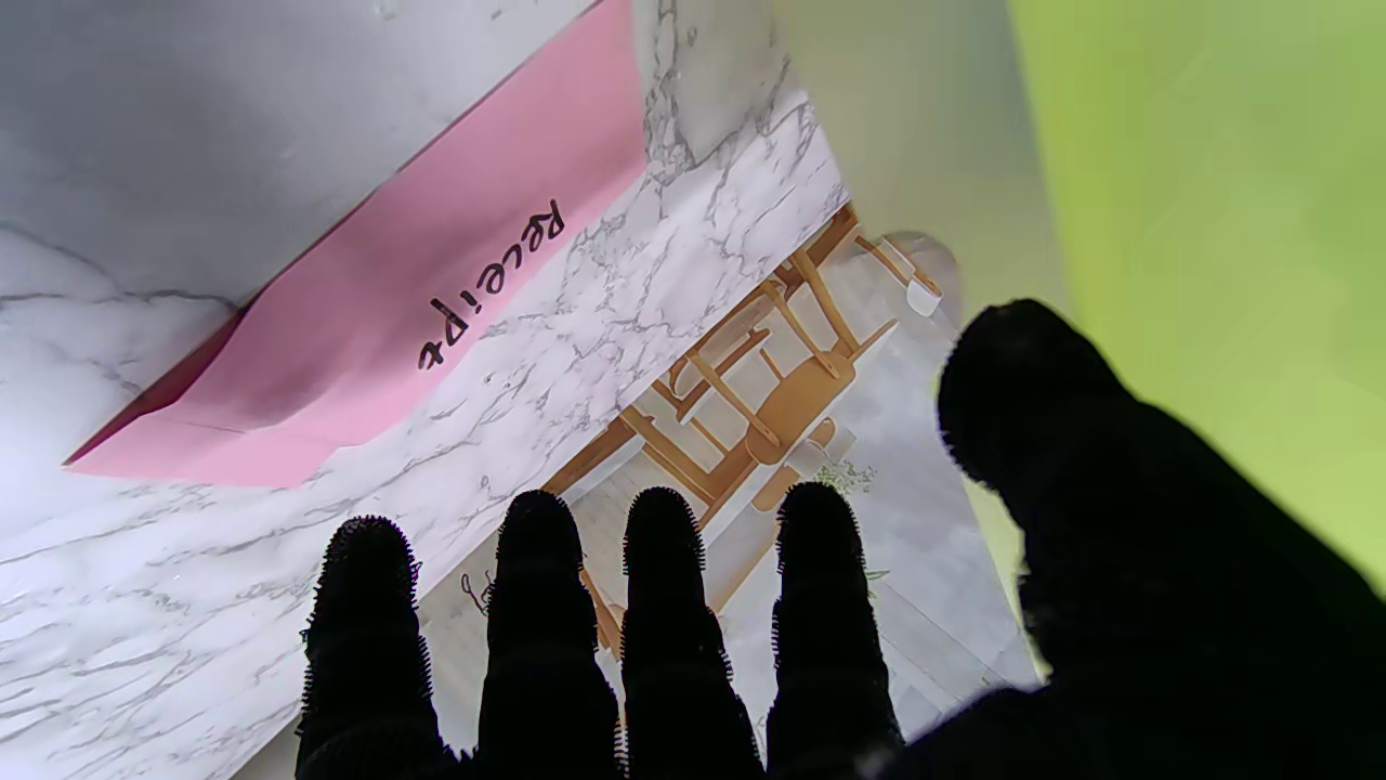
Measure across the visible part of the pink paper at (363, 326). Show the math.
Physical span ≈ 16.7 cm
Endpoints: (188, 479), (638, 86)
Span in pixels = √((638 - 188)² + (479 - 86)²) = 597 px
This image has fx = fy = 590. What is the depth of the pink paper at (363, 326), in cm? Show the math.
Depth = focal length · physical span / span in pixels = 590 · 16.7 / 597 = 16.5 cm
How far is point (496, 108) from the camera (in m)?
0.144
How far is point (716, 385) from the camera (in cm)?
64.9
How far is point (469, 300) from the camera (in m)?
0.191
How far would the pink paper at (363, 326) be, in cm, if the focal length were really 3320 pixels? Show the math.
Depth = focal length · physical span / span in pixels = 3320 · 16.7 / 597 = 92.9 cm
